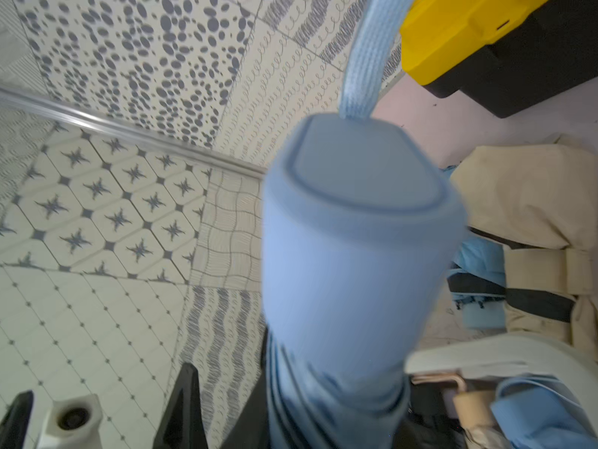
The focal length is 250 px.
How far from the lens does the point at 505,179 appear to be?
178mm

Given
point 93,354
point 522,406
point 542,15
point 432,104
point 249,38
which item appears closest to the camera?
point 542,15

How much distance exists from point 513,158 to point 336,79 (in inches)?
16.17

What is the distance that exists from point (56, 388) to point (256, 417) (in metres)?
0.622

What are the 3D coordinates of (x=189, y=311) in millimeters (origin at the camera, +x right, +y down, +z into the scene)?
(-251, 188, 604)

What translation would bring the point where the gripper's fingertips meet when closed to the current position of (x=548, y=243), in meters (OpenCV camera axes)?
(0.174, -0.036, 0.074)

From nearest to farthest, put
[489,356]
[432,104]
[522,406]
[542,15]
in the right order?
[489,356] → [542,15] → [522,406] → [432,104]

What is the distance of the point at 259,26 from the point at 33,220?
560 millimetres

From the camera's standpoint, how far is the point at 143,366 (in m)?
0.536

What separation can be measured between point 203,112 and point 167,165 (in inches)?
7.08

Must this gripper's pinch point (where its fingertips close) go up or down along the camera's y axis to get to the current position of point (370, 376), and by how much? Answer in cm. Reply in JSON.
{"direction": "up", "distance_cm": 1.9}

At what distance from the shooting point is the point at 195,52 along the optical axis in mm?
479

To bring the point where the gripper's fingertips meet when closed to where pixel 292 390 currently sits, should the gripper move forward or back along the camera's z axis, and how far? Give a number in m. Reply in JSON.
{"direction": "back", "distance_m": 0.040}

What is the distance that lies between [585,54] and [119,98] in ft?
2.493

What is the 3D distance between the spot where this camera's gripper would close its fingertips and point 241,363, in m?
0.602

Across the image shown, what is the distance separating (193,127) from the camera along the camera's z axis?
2.135 feet

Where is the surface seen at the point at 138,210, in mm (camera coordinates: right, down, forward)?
(-380, -32, 623)

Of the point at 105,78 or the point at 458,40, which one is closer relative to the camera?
the point at 458,40

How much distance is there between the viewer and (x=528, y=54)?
0.192 m

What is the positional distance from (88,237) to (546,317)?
739 mm

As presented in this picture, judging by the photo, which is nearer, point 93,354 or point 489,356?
point 489,356

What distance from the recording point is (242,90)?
54.6 cm

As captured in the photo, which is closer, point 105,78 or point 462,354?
point 462,354

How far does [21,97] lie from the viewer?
0.565 meters

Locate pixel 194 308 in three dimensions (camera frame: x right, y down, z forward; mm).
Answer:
(-243, 184, 610)

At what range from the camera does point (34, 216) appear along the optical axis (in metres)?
0.532

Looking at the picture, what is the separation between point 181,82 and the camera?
53.8 centimetres
